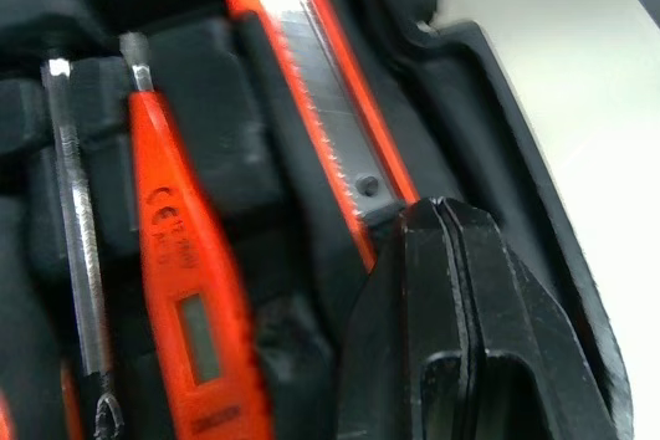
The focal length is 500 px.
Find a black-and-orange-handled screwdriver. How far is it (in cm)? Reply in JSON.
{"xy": [197, 307], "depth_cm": 9.5}
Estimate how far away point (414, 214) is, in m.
0.087
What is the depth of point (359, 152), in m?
0.111
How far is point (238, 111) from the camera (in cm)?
11.1
